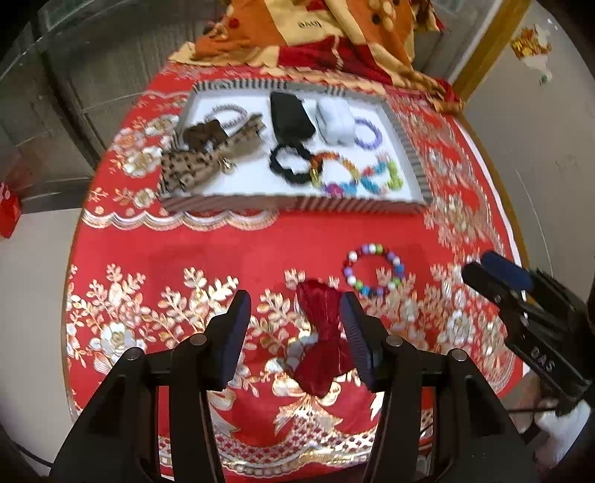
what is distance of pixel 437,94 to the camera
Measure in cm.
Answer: 44 cm
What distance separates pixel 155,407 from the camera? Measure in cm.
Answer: 5 cm
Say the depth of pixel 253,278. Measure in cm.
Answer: 23 cm
